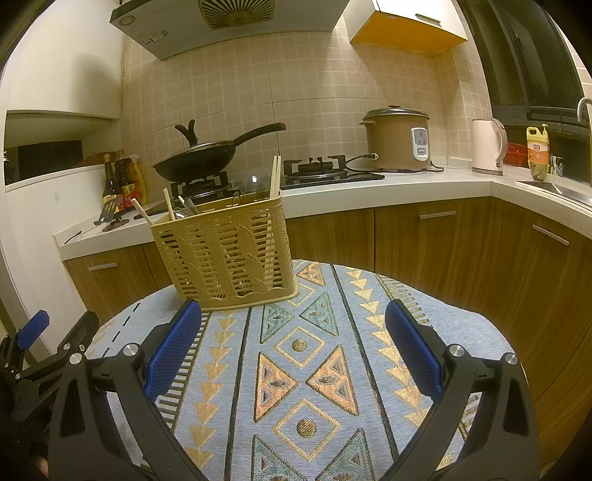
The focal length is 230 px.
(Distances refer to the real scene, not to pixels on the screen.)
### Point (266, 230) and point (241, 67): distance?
about 101 centimetres

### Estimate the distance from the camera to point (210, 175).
about 76 centimetres

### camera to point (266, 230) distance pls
about 28 centimetres

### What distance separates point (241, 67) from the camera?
about 83 centimetres

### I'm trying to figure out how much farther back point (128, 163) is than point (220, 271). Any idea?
about 51 centimetres

